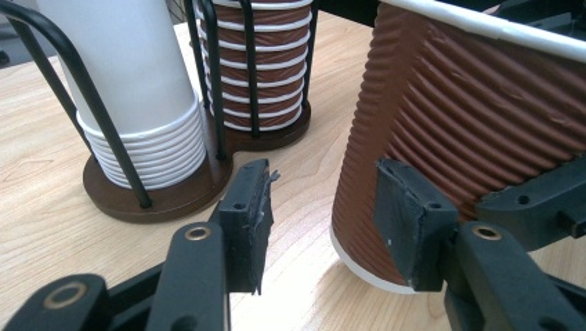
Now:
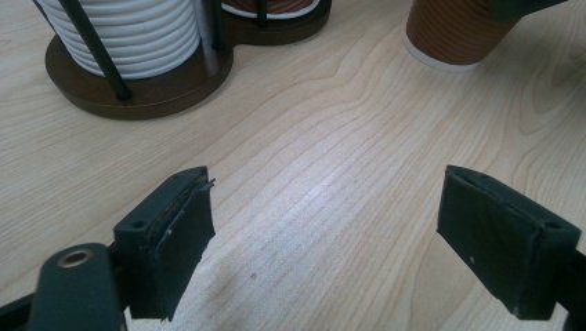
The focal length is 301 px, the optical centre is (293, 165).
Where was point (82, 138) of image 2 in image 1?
[109, 242]
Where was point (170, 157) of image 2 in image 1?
hidden
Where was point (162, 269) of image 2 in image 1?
on the gripper
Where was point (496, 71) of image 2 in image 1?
hidden
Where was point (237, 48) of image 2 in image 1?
[236, 155]
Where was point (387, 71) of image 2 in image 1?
hidden
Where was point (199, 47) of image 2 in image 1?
[206, 158]
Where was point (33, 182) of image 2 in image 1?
hidden
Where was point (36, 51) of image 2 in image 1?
[73, 168]
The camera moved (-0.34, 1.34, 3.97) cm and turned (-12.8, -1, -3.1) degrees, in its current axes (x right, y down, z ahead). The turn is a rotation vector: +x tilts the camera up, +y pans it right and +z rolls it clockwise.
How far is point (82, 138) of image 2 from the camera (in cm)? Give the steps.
Match in image 1: (109, 242)
Lens distortion: small
With the camera's turn undone = (109, 242) rotated by (12.8, 1, 3.1) degrees = (119, 163)
Parallax in x = 119 - 82 = 37 px
Pixels from centre = 119 - 293 = -174 px
Depth = (focal length * move right - pixels from centre * move ahead) / parallax = (301 * (-0.34) - (-174) * 3.97) / 37 = (-102.34 - (-690.78)) / 37 = 588.44 / 37 = 15.9 cm
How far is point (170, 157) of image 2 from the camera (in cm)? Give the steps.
Match in image 1: hidden, so can't triangulate
Depth by eye: about 15.6 cm
